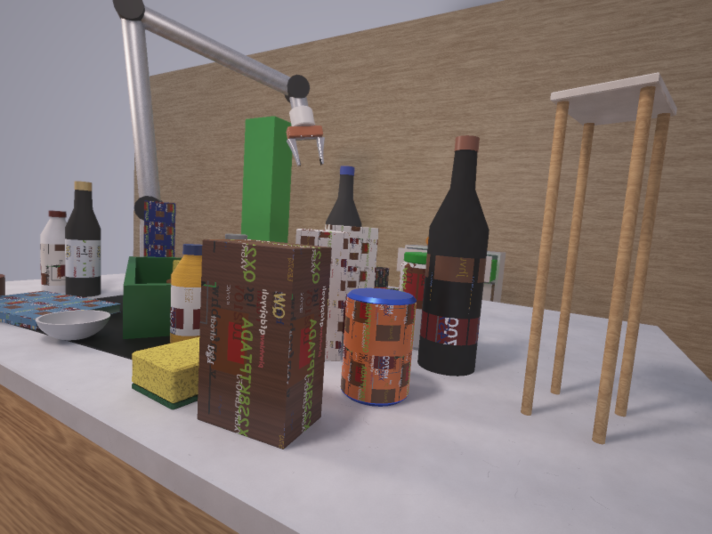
### Length of the straight line joining the bottle at 53,253 and the can at 377,346?
a) 143.9 centimetres b) 77.0 centimetres
b

### Is the bottle at 53,253 at a shallower depth than the box at 262,337?
a) Yes b) No
b

### Quick sanity check: the can at 377,346 more than 70 centimetres out from the camera?
a) Yes b) No
b

### Work out how far the spot at 264,271 is from the camera's viewpoint.
a) 8.9 centimetres b) 16.3 centimetres c) 29.8 centimetres
c

### What depth would a depth sensor at the camera report for the spot at 509,383?
a) 98.5 centimetres b) 47.6 centimetres
b

### Find the depth of the spot at 635,160.
a) 68.7 centimetres b) 32.2 centimetres
b

### Give me the depth of the spot at 143,425.
a) 32.3 centimetres b) 15.2 centimetres
a

